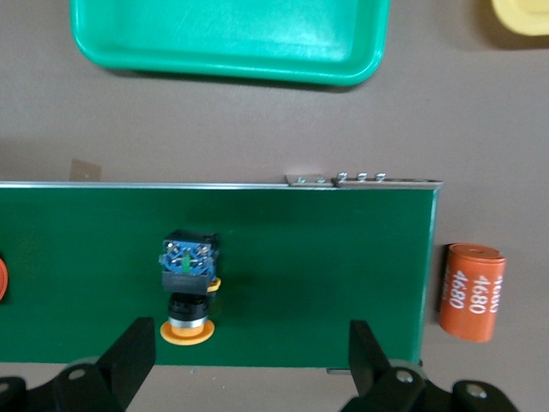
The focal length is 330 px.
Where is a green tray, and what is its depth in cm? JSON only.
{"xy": [327, 42], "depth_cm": 28.6}
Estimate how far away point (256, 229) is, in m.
0.248
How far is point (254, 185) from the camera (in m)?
0.254
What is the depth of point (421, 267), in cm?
25.7
